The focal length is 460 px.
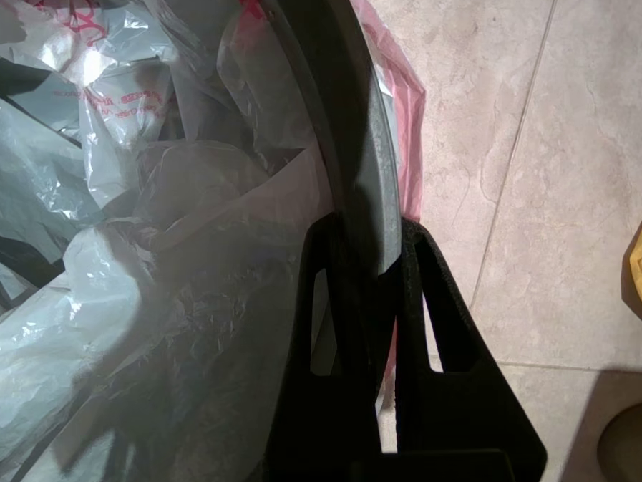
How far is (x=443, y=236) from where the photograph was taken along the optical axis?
41.4 centimetres

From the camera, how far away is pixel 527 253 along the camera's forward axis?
433 mm

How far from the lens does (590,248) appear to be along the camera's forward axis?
44.4 cm

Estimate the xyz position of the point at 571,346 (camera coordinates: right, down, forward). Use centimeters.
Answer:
(26.3, 11.0, 47.0)

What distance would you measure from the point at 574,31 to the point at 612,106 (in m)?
0.078

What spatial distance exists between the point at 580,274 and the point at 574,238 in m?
0.039

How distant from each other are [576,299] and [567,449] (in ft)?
0.612

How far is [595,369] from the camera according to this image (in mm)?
485

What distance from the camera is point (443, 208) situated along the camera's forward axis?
40.6 cm

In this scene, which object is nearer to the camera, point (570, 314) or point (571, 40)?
point (571, 40)

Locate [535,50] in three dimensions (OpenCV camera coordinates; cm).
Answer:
(18.1, -16.1, 38.3)

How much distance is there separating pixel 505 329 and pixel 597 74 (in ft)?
0.819

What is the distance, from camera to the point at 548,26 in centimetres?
37.9

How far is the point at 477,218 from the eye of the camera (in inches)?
16.32

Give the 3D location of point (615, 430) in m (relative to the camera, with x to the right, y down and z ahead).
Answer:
(0.329, 0.212, 0.495)

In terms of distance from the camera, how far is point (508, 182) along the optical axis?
41.1 cm

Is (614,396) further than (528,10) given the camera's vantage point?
Yes

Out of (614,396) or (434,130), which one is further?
(614,396)

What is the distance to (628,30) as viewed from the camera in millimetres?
393

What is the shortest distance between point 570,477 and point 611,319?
20.2cm

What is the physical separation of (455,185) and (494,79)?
93 mm
